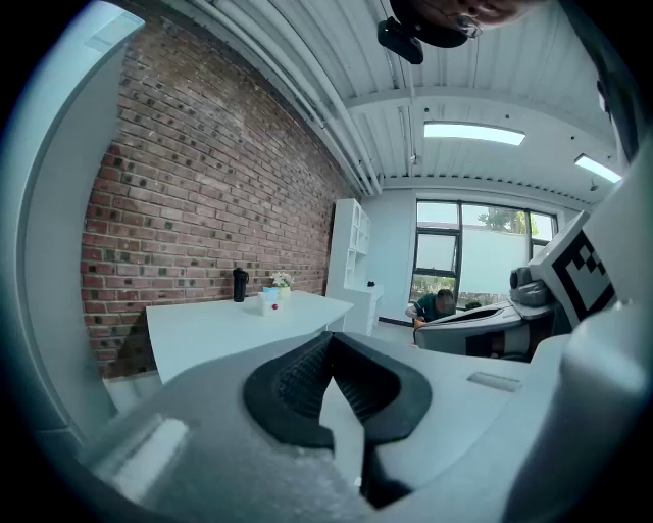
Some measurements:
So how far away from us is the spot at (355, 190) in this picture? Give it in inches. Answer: 107.6 in
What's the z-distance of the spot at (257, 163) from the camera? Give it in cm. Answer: 95.0 cm
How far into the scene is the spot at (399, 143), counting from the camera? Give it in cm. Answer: 182.7 cm
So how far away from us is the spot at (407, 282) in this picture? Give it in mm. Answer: 2568 mm
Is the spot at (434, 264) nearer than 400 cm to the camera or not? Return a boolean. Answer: true
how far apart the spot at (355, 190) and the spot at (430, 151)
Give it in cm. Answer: 143.3 cm
